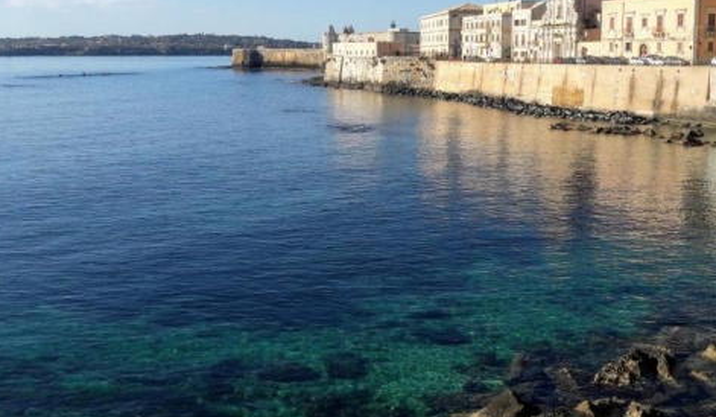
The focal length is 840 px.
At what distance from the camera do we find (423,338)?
20.4 metres

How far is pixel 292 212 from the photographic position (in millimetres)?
34703

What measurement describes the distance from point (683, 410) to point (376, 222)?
17423 millimetres

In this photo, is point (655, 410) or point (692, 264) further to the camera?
point (692, 264)

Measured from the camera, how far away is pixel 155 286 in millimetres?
24460

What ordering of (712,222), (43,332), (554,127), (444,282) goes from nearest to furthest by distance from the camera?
(43,332), (444,282), (712,222), (554,127)

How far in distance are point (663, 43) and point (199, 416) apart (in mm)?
71613

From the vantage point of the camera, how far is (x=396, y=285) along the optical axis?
80.8 ft

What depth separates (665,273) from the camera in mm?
25447

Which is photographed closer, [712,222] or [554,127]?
[712,222]

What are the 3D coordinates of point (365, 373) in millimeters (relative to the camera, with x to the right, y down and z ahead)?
(168, 3579, 18462)

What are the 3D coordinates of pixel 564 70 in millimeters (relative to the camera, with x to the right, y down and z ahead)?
(19519, -12983, 79033)

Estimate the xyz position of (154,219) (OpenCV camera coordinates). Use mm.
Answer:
(-7931, 439, 33092)

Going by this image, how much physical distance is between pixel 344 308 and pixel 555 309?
221 inches

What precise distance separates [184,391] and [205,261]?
9857 millimetres

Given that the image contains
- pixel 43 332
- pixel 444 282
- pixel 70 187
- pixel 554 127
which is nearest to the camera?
pixel 43 332

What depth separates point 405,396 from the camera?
17.3 metres

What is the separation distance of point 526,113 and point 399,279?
177ft

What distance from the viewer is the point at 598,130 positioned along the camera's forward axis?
60.7 m

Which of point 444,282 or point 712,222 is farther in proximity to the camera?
point 712,222

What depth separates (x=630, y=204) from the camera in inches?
1408

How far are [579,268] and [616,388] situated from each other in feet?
29.3

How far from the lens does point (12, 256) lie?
27.8 metres
